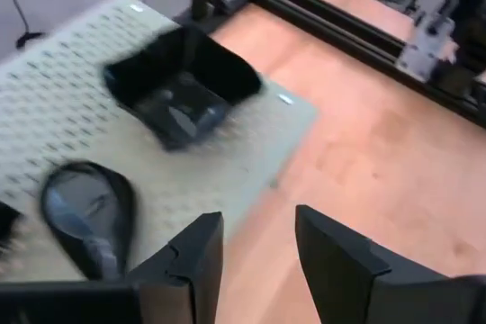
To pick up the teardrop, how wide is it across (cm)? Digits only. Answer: 5
